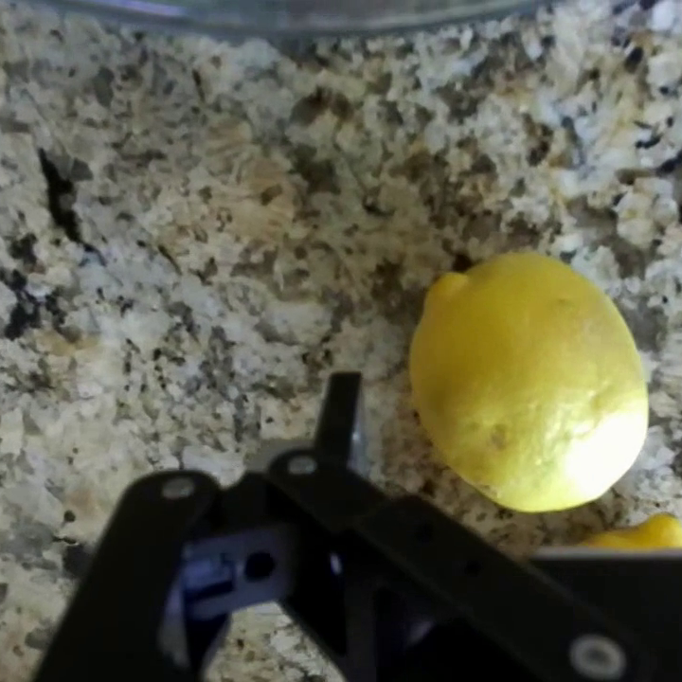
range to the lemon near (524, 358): 15.2 centimeters
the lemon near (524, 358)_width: 5.4 centimeters
